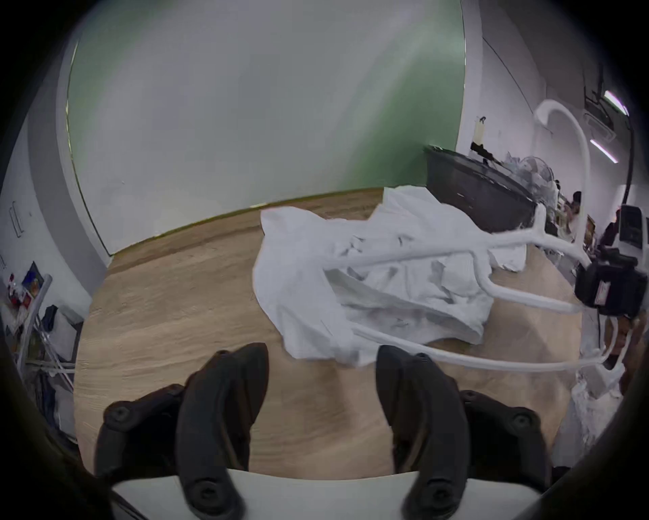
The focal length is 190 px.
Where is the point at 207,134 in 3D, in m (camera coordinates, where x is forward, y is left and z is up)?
(0.269, 0.223, 0.241)

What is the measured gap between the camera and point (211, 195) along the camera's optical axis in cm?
34.9

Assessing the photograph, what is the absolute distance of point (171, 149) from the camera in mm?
248

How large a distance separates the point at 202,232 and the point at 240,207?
10.3cm

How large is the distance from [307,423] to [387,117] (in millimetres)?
613

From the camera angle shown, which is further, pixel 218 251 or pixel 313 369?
pixel 218 251

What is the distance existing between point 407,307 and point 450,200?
0.335 metres

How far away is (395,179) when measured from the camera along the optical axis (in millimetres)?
537

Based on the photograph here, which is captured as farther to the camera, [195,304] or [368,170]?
[368,170]

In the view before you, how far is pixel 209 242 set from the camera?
0.318 meters

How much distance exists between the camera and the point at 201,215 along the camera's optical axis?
1.187 ft

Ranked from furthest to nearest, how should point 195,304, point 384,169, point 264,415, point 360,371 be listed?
point 384,169 → point 195,304 → point 360,371 → point 264,415

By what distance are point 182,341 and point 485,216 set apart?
1.935 ft

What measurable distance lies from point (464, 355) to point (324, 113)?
0.497 m

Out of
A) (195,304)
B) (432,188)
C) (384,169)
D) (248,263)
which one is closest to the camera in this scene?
(195,304)

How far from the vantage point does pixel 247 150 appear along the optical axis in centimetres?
32.8

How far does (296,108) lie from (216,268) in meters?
0.344

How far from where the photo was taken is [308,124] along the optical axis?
34.3 centimetres

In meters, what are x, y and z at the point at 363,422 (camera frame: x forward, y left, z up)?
(0.135, -0.036, -0.149)

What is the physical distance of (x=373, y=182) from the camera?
0.513 m

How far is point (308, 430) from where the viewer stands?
0.129 m

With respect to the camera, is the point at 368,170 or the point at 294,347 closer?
the point at 294,347

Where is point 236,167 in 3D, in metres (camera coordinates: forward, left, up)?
(0.339, 0.183, 0.193)
